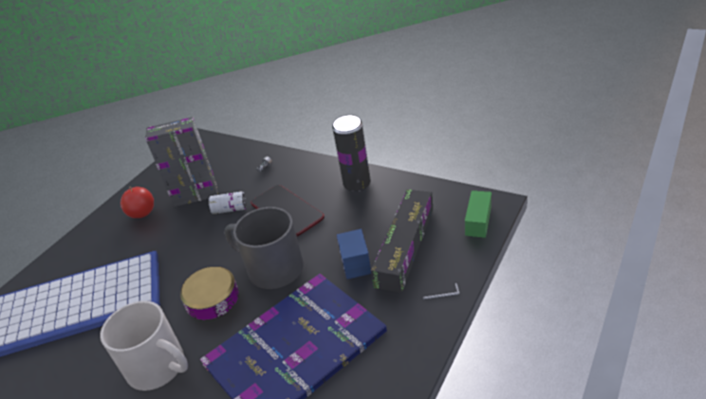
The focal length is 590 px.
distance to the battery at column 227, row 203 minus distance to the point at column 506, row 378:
-0.572 metres
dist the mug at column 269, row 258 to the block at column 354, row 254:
0.127 metres
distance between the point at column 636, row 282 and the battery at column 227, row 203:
0.765 metres
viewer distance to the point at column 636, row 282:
0.457 metres
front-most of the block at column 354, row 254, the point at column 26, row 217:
the block at column 354, row 254
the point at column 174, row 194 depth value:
1.117 metres
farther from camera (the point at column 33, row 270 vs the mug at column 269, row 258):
the point at column 33, row 270
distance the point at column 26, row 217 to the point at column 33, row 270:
1.743 metres
